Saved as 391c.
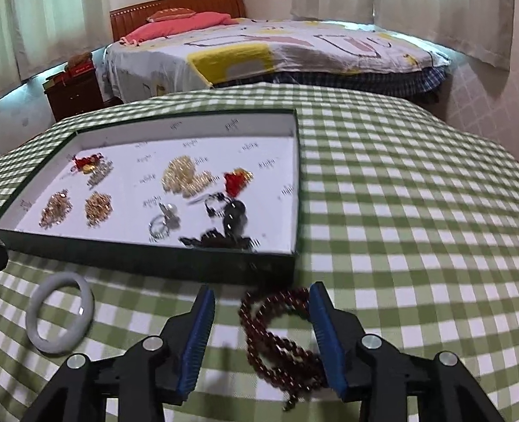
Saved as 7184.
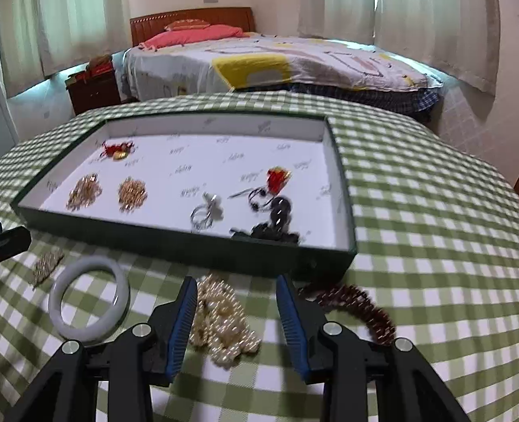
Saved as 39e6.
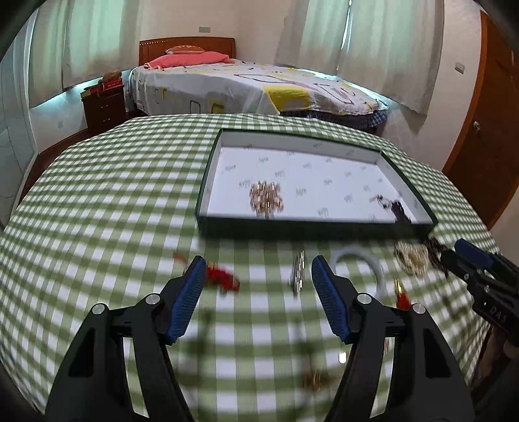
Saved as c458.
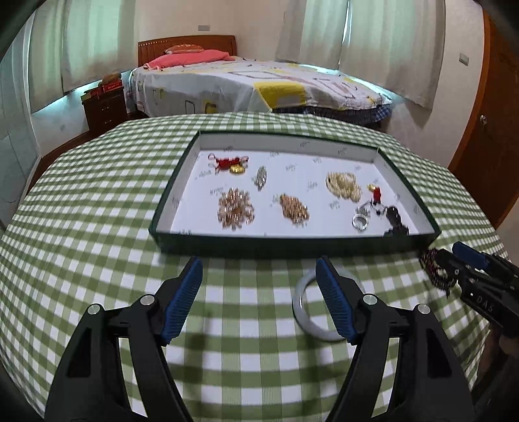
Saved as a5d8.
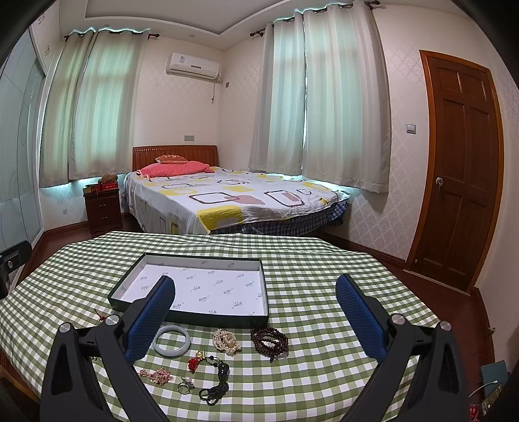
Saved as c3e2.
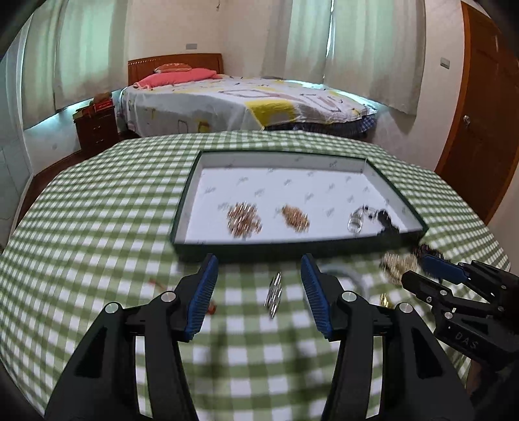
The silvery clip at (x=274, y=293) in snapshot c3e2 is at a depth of 17.3 centimetres.
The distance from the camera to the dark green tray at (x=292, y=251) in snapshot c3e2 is 19.1 centimetres.
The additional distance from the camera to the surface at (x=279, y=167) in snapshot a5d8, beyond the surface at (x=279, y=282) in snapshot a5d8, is 162.7 centimetres.
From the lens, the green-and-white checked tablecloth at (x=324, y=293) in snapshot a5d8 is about 43.6 centimetres away.
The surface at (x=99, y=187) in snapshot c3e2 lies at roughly 28.6 centimetres from the camera.
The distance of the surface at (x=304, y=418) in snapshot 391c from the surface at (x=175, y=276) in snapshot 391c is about 12.0 centimetres.
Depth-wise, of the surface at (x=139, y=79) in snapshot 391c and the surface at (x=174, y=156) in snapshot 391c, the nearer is the surface at (x=174, y=156) in snapshot 391c.
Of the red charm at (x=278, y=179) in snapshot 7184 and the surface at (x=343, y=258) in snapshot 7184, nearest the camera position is the surface at (x=343, y=258) in snapshot 7184.
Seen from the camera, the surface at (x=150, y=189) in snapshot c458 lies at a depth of 24.2 centimetres.
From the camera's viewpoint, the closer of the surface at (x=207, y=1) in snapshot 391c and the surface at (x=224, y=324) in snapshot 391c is the surface at (x=224, y=324) in snapshot 391c.
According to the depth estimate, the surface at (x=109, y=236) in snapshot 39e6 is 17.7 centimetres from the camera.
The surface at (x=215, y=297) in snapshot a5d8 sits 40.8 centimetres from the camera.
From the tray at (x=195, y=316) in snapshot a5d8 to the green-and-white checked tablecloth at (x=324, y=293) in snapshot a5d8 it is 30.0 centimetres.
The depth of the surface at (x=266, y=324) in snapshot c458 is 13.9 centimetres.
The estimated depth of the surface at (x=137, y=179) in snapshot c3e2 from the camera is 31.1 centimetres.
